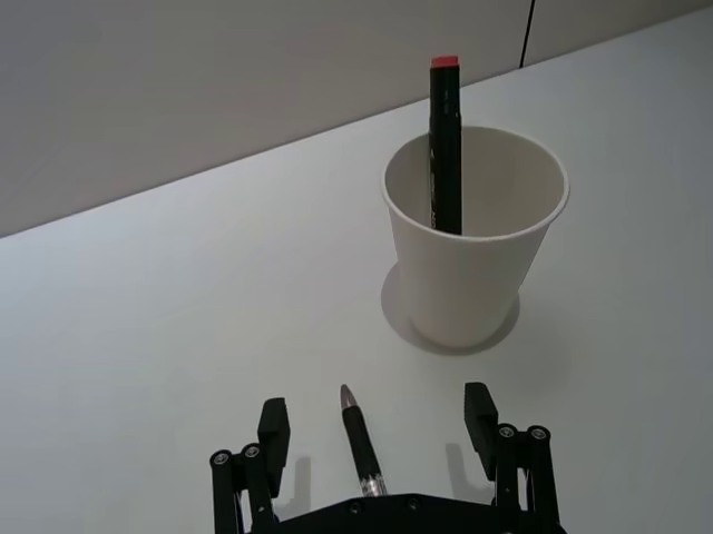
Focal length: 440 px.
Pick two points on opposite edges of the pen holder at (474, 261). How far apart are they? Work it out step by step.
Actual span: about 12.0 cm
Opposite edges: (407, 314), (506, 130)
Span in the image = sqrt((506 - 407)^2 + (314 - 130)^2) = 209 px
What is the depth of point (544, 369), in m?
0.26
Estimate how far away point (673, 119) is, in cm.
42.9
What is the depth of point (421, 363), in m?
0.27
